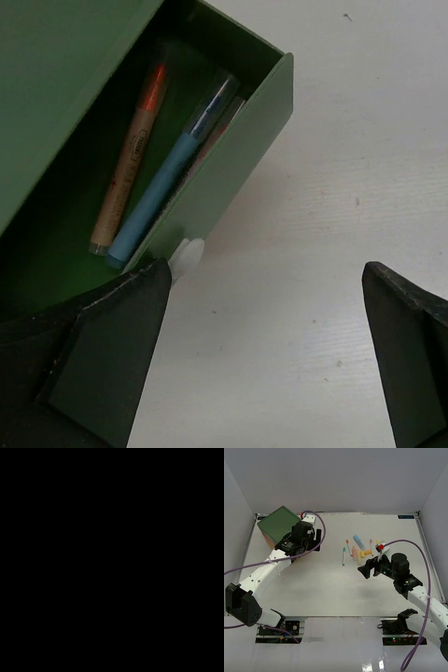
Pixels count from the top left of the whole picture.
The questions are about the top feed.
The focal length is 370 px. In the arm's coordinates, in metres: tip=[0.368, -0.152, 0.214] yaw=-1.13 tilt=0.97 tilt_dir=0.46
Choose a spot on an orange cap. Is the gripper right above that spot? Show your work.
Orange cap: at (154, 88)
Spot straight below the gripper: (282, 262)
Gap right in the image ≈ -0.063 m
Gap up in the image ≈ 0.095 m
Image right, in the arm's axes = (cos(yaw), sin(yaw)) = (cos(-1.13), sin(-1.13)) = (0.427, -0.904)
Image up, in the arm's axes = (-sin(yaw), cos(yaw)) = (0.904, 0.427)
Move = gap right * image right + gap up * image up = -0.063 * (0.427, -0.904) + 0.095 * (0.904, 0.427) = (0.059, 0.098) m
Target = tip + move = (0.368, -0.152) + (0.059, 0.098) = (0.427, -0.054) m
Distance to move = sqrt(0.059^2 + 0.098^2) = 0.114 m
Lined up (within 0.02 m)? 0.114 >= 0.02, so no
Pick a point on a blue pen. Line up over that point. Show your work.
Blue pen: at (168, 182)
Spot straight below the gripper: (282, 262)
Gap right in the image ≈ -0.054 m
Gap up in the image ≈ 0.044 m
Image right, in the arm's axes = (cos(yaw), sin(yaw)) = (cos(-1.13), sin(-1.13)) = (0.427, -0.904)
Image up, in the arm's axes = (-sin(yaw), cos(yaw)) = (0.904, 0.427)
Move = gap right * image right + gap up * image up = -0.054 * (0.427, -0.904) + 0.044 * (0.904, 0.427) = (0.017, 0.068) m
Target = tip + move = (0.368, -0.152) + (0.017, 0.068) = (0.385, -0.084) m
Distance to move = sqrt(0.017^2 + 0.068^2) = 0.070 m
Lined up to begin with (within 0.02 m)? 0.070 >= 0.02, so no
